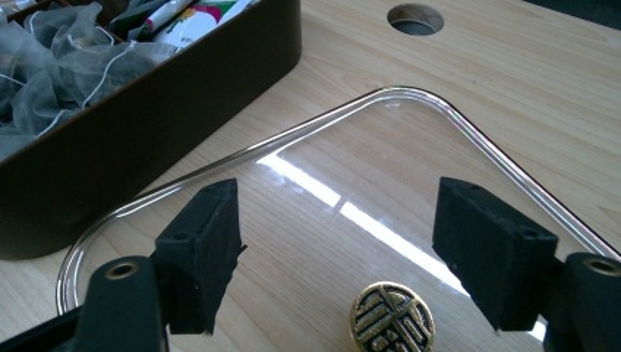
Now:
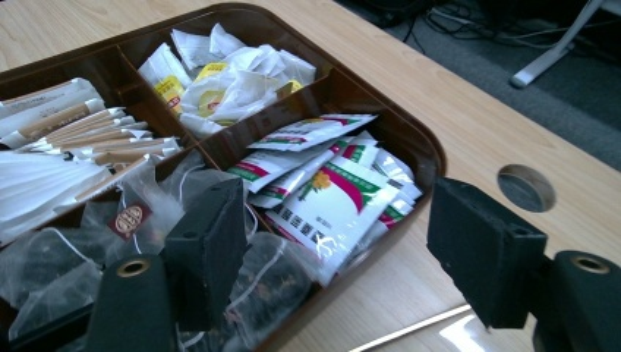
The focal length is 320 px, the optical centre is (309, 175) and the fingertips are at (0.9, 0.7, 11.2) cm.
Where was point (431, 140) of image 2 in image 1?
out of view
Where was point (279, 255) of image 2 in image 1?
[127, 52]
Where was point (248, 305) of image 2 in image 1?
[97, 96]
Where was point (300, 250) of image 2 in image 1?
[154, 50]
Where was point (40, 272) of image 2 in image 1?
out of view
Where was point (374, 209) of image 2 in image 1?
[231, 15]
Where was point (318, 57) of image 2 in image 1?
out of view
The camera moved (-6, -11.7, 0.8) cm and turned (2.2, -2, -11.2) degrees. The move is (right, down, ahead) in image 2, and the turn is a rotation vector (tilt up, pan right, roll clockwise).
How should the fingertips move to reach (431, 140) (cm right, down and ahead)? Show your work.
In image 1: out of view, so can't triangulate
Depth ≈ 21.5 cm
Right of the camera = (x - centre x) · depth / focal length = (431 - 309) · 21.5 / 320 = 8.2 cm
Down from the camera = (y - centre y) · depth / focal length = (140 - 175) · 21.5 / 320 = -2.4 cm
Offset = (right, down, depth) - fingertips = (8.2, -2.4, 21.5) - (0.9, 0.7, 11.2) = (7.3, -3.1, 10.3) cm
Is that point where the fingertips would close? no
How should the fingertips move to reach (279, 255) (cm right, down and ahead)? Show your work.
In image 1: (127, 52)
Lens distortion: small
Without the rotation = (127, 52) rotated by (-2.2, 2, 11.2) degrees = (169, 37)
Disparity in y = 37 - 255 = -218 px
Pixels from centre = 37 - 175 = -138 px
Depth = (focal length · move down - pixels from centre · move ahead) / disparity = (320 · (-11.7) - (-138) · 0.8) / (-218) = (-3744 - (-110.4)) / (-218) = -3633.6 / (-218) = 16.7 cm
Right of the camera = (x - centre x) · depth / focal length = (279 - 309) · 16.7 / 320 = -1.6 cm
Down from the camera = (y - centre y) · depth / focal length = (255 - 175) · 16.7 / 320 = 4.2 cm
Offset = (right, down, depth) - fingertips = (-1.6, 4.2, 16.7) - (0.9, 0.7, 11.2) = (-2.5, 3.5, 5.5) cm
Is that point where the fingertips would close? no
